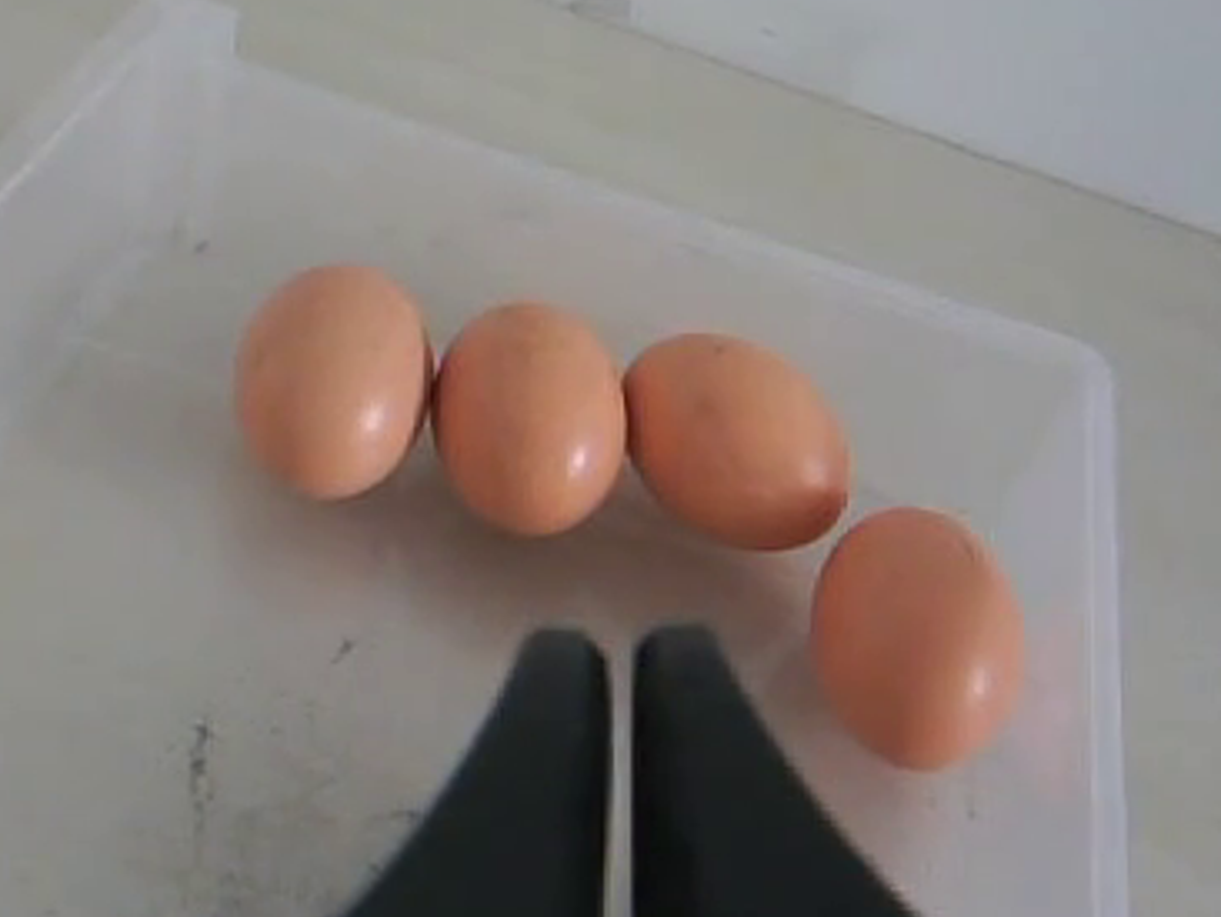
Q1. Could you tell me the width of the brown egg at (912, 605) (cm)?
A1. 4.9cm

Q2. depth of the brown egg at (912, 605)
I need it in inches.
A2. 13.1in

